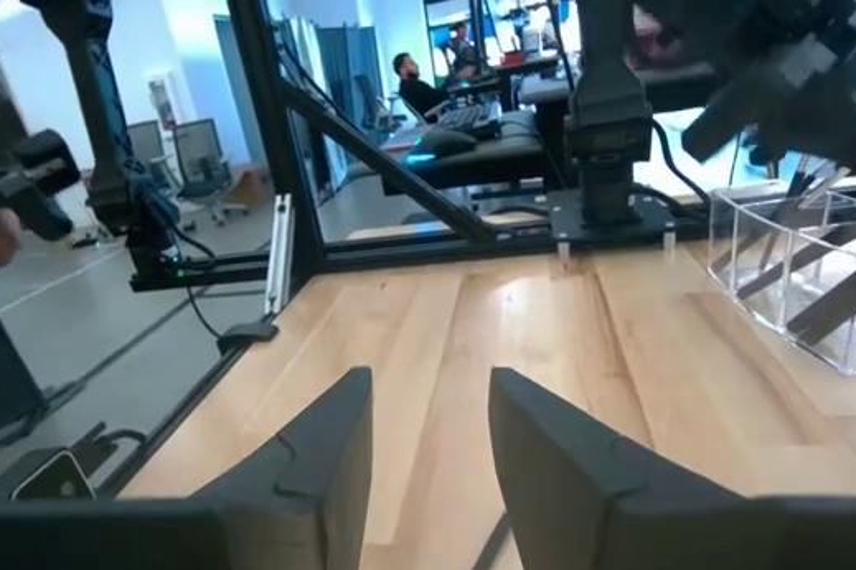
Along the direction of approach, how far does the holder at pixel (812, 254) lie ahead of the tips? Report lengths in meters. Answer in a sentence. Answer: In the pointing direction, the distance still to close between the jaws and the holder at pixel (812, 254) is 0.243 meters.
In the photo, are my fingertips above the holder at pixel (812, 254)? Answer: No.
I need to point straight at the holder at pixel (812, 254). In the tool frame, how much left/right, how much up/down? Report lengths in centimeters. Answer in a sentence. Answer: The in-plane displacement from the gripper axis to the holder at pixel (812, 254) amounts to 27.0 centimeters to the right and 3.9 centimeters down.
